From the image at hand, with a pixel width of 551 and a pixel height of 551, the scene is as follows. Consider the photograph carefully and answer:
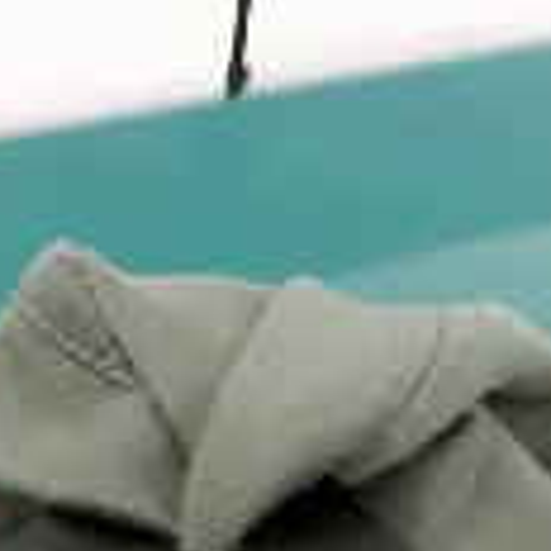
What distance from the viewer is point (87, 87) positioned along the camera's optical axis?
0.914 m

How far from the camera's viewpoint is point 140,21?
89.4 centimetres

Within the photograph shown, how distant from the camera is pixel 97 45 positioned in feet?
2.925

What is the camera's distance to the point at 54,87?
90.0cm

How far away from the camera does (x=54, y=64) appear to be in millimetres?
885

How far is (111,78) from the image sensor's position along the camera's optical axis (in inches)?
36.11

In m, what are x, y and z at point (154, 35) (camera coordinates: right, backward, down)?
(-0.097, -0.909, -0.193)

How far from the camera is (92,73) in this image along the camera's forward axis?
907 mm

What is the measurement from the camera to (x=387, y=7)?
1011 mm

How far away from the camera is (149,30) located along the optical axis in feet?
2.968
